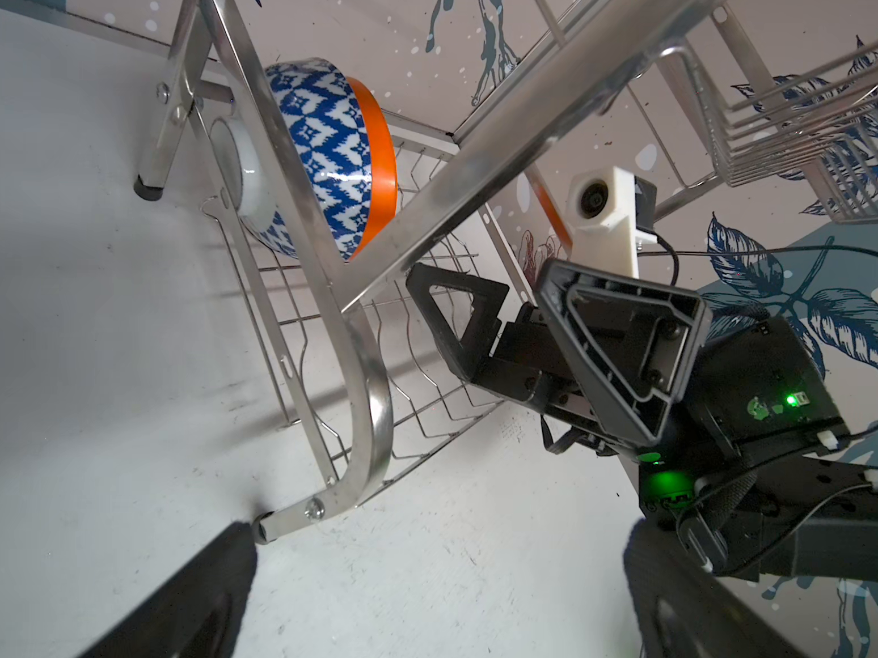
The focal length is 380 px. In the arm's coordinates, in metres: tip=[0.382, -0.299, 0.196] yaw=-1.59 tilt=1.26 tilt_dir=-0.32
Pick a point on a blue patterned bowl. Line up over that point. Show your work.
Blue patterned bowl: pixel (325, 157)
Where the gripper would land: (197, 599)
Offset right in the image ~ -0.039 m (measured parallel to the ground, though from here the point appears right of the landing spot)
Offset up in the image ~ 0.170 m
Image right, in the arm's axes = (cos(yaw), sin(yaw)) = (cos(-1.59), sin(-1.59)) = (-0.019, -1.000)
Image up, in the arm's axes = (-sin(yaw), cos(yaw)) = (1.000, -0.019)
Move = offset right * image right + offset up * image up = -0.039 * (-0.019, -1.000) + 0.170 * (1.000, -0.019) = (0.171, 0.036) m
New position = tip + move = (0.382, -0.299) + (0.171, 0.036) = (0.553, -0.263) m
Length of the move = sqrt(0.171**2 + 0.036**2) = 0.175 m
Lined up already (within 0.02 m)? 0.175 >= 0.02, so no
